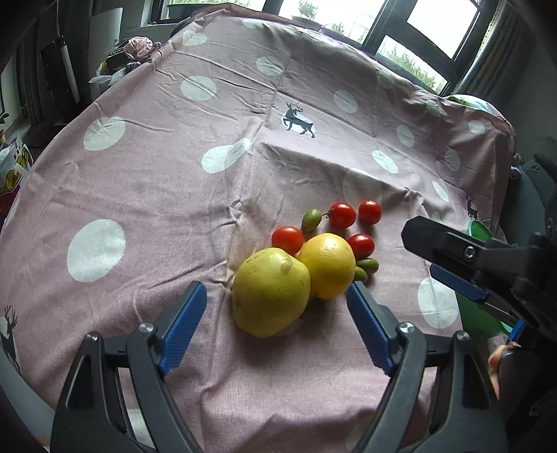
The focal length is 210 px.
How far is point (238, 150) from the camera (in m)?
0.240
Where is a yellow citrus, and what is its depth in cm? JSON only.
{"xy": [327, 265], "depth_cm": 15.8}
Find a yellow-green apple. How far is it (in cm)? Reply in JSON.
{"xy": [272, 293], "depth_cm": 12.6}
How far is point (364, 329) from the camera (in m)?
0.089
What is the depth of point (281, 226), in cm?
22.0
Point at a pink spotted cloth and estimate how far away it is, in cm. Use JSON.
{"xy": [174, 195], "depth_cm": 20.4}
